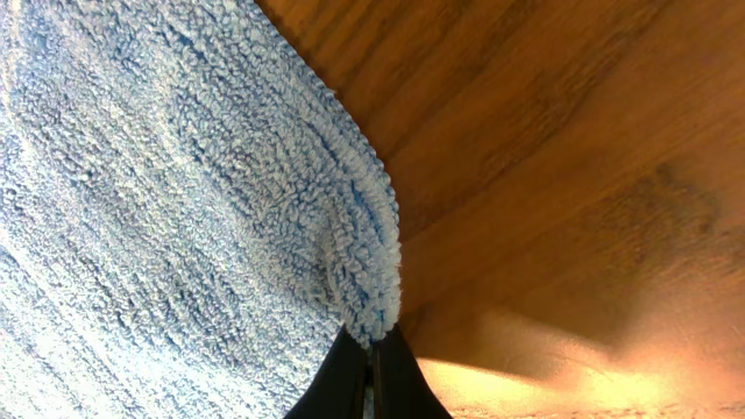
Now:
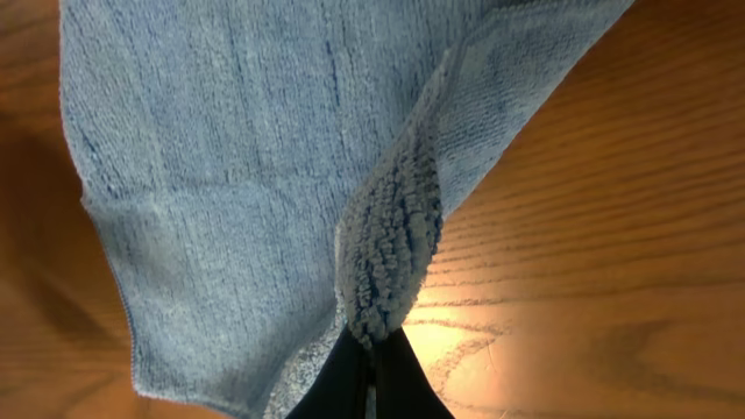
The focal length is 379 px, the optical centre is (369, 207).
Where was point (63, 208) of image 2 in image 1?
out of view
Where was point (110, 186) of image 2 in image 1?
out of view
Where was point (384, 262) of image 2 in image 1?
moved
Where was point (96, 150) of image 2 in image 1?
out of view
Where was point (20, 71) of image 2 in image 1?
out of view
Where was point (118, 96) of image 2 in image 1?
out of view
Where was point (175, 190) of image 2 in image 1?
out of view
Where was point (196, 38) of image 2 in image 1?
out of view
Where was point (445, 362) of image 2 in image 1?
out of view
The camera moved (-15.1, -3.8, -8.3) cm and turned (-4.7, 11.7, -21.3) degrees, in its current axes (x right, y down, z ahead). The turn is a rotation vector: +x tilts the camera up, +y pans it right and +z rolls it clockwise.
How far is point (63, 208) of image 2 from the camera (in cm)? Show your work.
In image 1: out of view, so can't triangulate
Depth by eye ≈ 25.0 cm
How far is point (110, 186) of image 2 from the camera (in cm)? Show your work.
In image 1: out of view, so can't triangulate
Depth by eye ≈ 22.4 cm
